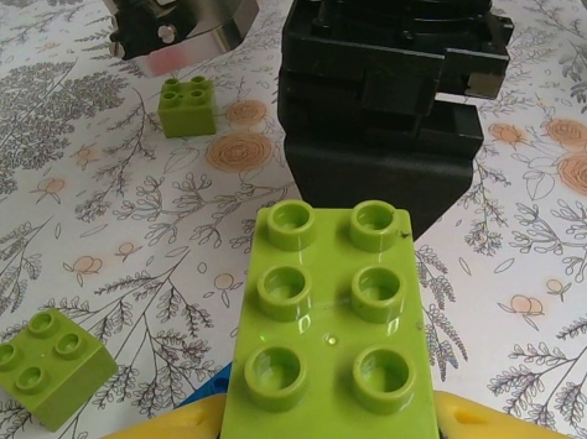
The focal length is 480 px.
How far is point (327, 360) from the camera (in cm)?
7.6
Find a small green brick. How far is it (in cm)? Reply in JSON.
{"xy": [55, 364], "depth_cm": 17.3}
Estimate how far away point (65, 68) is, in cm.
35.6
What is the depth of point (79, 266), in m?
0.23
